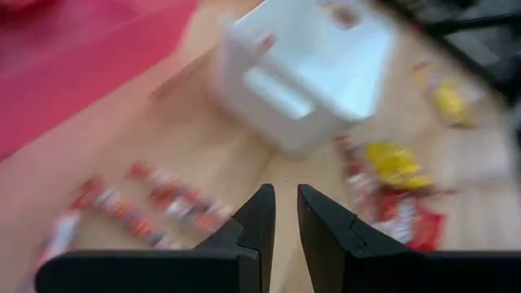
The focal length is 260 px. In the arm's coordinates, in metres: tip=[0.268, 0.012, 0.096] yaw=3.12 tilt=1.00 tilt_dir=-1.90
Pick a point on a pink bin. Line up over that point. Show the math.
Pink bin: pixel (80, 45)
Going straight down, the gripper lands at: (216, 248)
Error right in the image ~ -0.108 m
Error up in the image ~ 0.088 m
Image right, in the arm's axes = (cos(yaw), sin(yaw)) = (cos(3.12), sin(3.12)) = (-1.000, 0.022)
Image up, in the arm's axes = (-sin(yaw), cos(yaw)) = (-0.022, -1.000)
Move = error right * image right + error up * image up = -0.108 * (-1.000, 0.022) + 0.088 * (-0.022, -1.000) = (0.106, -0.090) m
New position = tip + move = (0.268, 0.012) + (0.106, -0.090) = (0.374, -0.078) m
Distance to move = sqrt(0.106**2 + (-0.090)**2) = 0.139 m
Lined up before moving (within 0.02 m)? 0.139 >= 0.02, so no
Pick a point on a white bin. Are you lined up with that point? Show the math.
White bin: pixel (299, 89)
Going straight down, the gripper lands at: (216, 248)
Error right in the image ~ 0.030 m
Error up in the image ~ 0.098 m
Image right, in the arm's axes = (cos(yaw), sin(yaw)) = (cos(3.12), sin(3.12)) = (-1.000, 0.022)
Image up, in the arm's axes = (-sin(yaw), cos(yaw)) = (-0.022, -1.000)
Move = error right * image right + error up * image up = 0.030 * (-1.000, 0.022) + 0.098 * (-0.022, -1.000) = (-0.032, -0.097) m
New position = tip + move = (0.268, 0.012) + (-0.032, -0.097) = (0.236, -0.085) m
Distance to move = sqrt((-0.032)**2 + (-0.097)**2) = 0.102 m
Lined up (within 0.02 m)? 0.102 >= 0.02, so no
